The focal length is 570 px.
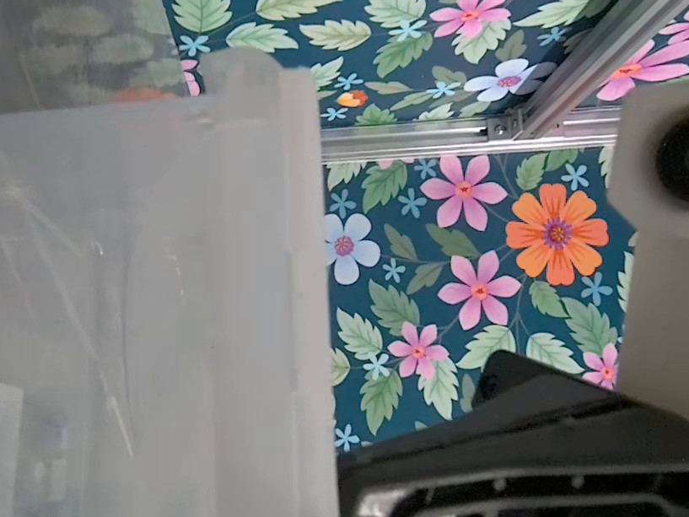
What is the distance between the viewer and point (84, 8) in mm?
217

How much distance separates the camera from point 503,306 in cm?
75.7

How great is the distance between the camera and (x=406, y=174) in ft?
2.54

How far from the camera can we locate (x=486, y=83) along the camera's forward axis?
2.202ft

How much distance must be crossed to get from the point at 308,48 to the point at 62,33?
37.8cm

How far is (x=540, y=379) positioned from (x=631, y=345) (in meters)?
0.03

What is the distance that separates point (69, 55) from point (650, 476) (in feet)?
0.68

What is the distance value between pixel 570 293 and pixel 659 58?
25.8cm

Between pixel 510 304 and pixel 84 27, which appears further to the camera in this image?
pixel 510 304

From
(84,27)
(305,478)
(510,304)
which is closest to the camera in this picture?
(305,478)

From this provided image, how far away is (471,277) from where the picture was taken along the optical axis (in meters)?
0.76

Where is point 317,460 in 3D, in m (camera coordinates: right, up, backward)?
(-0.005, -0.032, -0.095)

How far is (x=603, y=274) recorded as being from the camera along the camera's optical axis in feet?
2.54

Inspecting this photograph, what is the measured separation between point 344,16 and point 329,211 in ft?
0.92

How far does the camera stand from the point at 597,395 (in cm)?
13.0

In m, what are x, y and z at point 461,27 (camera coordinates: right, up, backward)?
(0.099, 0.196, -0.558)

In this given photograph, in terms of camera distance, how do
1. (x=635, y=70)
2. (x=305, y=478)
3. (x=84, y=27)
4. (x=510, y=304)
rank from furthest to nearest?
(x=510, y=304)
(x=635, y=70)
(x=84, y=27)
(x=305, y=478)

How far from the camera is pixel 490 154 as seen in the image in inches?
31.02

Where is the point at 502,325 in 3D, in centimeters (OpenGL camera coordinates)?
(18.5, -8.1, -75.2)

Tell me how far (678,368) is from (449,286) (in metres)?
0.62

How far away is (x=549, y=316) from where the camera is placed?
0.76 metres

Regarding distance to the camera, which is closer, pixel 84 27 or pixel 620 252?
pixel 84 27

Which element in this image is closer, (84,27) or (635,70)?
(84,27)
